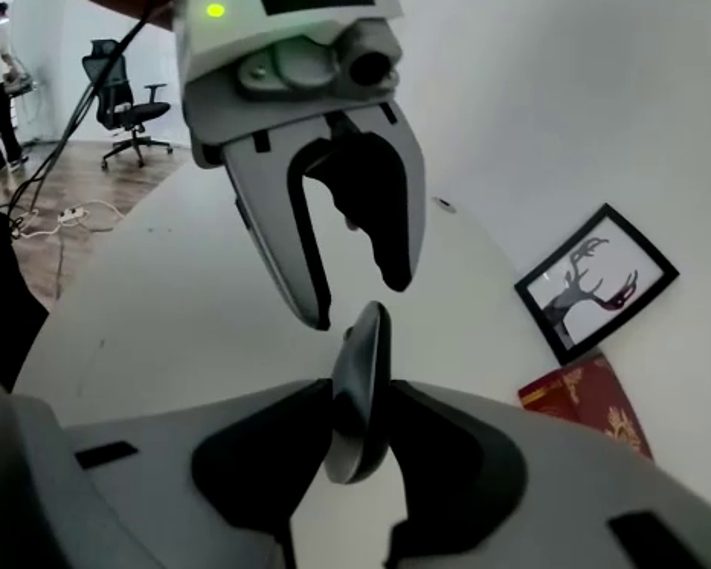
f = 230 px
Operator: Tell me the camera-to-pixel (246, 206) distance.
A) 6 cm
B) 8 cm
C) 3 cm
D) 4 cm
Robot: B)
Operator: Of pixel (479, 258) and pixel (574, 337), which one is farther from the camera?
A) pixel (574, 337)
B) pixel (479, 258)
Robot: B)
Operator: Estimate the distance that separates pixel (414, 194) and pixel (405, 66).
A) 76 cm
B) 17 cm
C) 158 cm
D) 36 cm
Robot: C)
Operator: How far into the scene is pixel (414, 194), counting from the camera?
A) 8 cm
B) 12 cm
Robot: B)
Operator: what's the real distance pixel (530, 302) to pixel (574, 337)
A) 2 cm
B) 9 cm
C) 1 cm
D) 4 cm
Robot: B)
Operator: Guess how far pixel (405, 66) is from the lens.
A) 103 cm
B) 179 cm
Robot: A)
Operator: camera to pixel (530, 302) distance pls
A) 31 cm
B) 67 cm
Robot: A)
